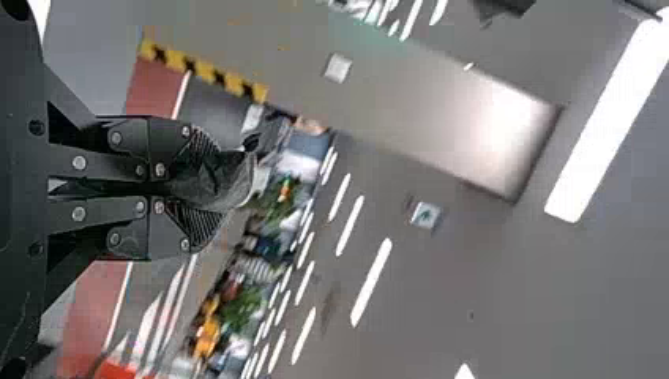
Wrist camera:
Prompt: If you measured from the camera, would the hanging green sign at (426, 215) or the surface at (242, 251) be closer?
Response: The hanging green sign at (426, 215)

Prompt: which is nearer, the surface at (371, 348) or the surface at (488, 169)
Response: The surface at (488, 169)

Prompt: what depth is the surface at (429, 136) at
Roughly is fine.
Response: Around 2.2 m

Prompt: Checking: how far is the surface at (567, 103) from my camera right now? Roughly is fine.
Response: Around 2.3 m

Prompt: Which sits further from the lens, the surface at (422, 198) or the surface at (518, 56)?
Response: The surface at (422, 198)

